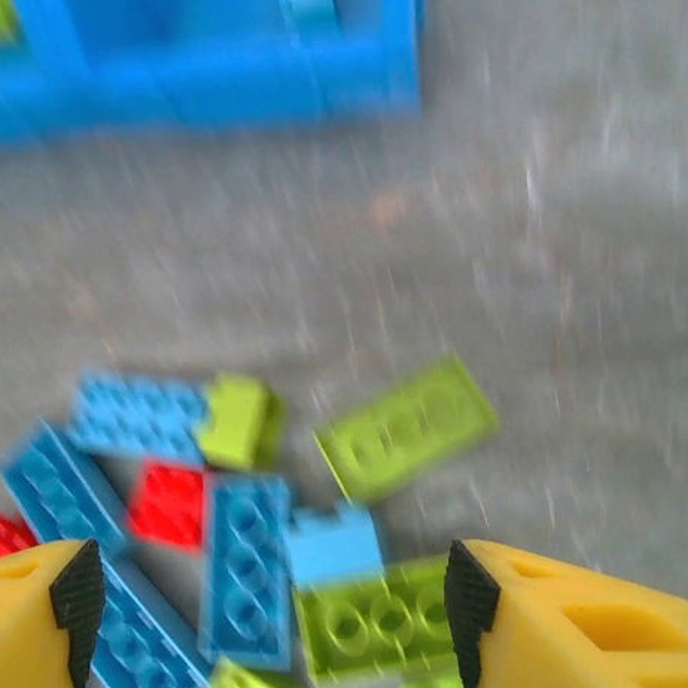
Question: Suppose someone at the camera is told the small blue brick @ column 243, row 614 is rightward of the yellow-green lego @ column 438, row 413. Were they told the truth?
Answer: no

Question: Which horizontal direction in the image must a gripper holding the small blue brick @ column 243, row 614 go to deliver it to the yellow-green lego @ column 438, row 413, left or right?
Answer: right

